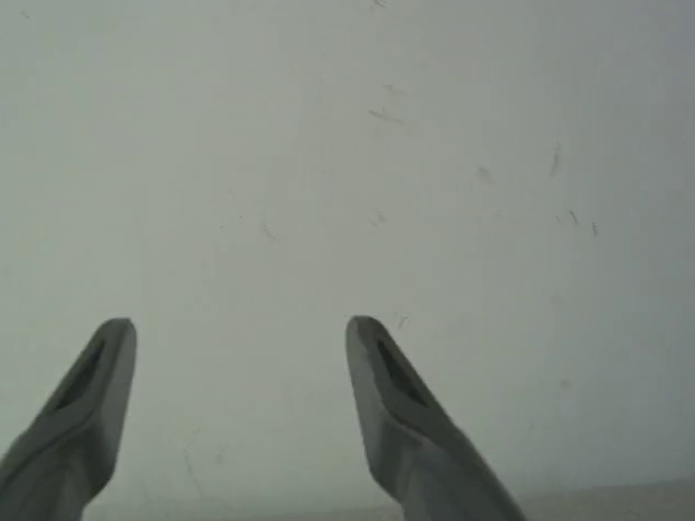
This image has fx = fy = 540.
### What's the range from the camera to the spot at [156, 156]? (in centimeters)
47.3

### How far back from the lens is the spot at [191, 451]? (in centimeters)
55.8

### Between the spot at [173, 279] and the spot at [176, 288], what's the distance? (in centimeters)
1.1

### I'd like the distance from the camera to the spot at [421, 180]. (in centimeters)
50.3

